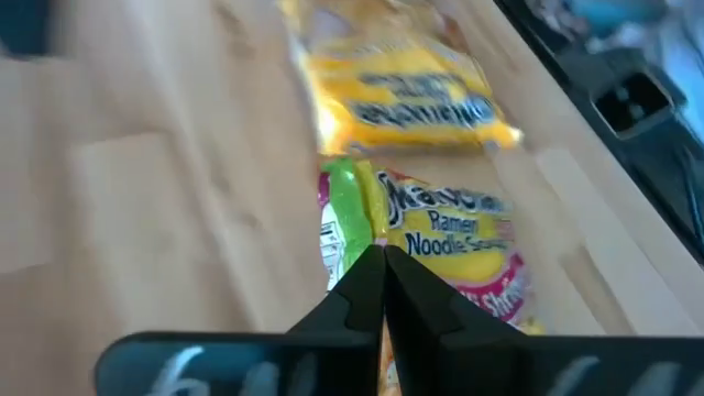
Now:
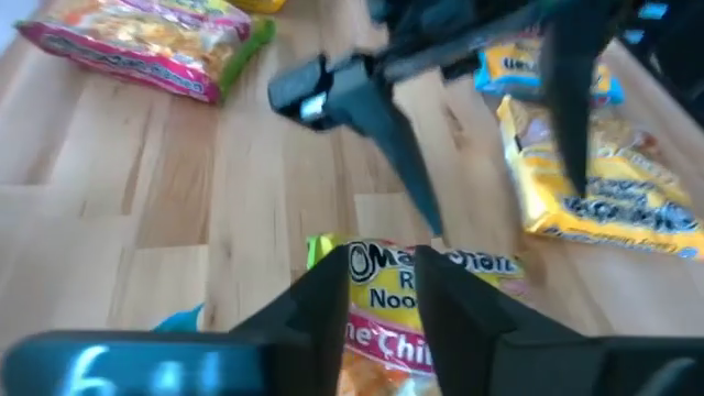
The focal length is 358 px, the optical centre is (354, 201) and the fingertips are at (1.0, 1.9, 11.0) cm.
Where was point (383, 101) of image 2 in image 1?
out of view
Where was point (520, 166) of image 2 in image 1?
[309, 73]
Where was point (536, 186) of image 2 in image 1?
[325, 96]
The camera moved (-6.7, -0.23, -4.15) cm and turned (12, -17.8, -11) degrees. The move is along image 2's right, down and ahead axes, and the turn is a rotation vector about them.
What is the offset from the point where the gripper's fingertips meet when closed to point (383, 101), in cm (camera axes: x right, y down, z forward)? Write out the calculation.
Same point in image 1: out of view, so can't triangulate
Depth by eye ≈ 15.9 cm
Right of the camera = (x − centre x) × depth / focal length = (383 − 354) × 15.9 / 358 = 1.3 cm
Down from the camera = (y − centre y) × depth / focal length = (101 − 201) × 15.9 / 358 = -4.4 cm
Offset = (right, down, depth) − fingertips = (1.3, -4.4, 15.9) − (1.0, 1.9, 11.0) = (0.3, -6.3, 4.9) cm
Would the fingertips close on that exact spot? no
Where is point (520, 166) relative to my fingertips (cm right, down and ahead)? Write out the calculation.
Same point in image 1: (309, 73)
Lens distortion: small
Corrected for the turn = (309, 73) rotated by (-12, 17.8, 11) degrees = (438, 156)
Parallax in x = 438 − 520 = -82 px
Pixels from centre = 438 − 354 = 84 px
Depth = (focal length × move right − pixels from centre × move ahead) / parallax = (358 × (-6.7) − 84 × (-4.15)) / (-82) = (-2398.6 − (-348.6)) / (-82) = -2050 / (-82) = 25.0 cm
Right of the camera = (x − centre x) × depth / focal length = (520 − 354) × 25.0 / 358 = 11.6 cm
Down from the camera = (y − centre y) × depth / focal length = (166 − 201) × 25.0 / 358 = -2.4 cm
Offset = (right, down, depth) − fingertips = (11.6, -2.4, 25.0) − (1.0, 1.9, 11.0) = (10.6, -4.3, 14.0) cm
Would the fingertips close on that exact spot? no
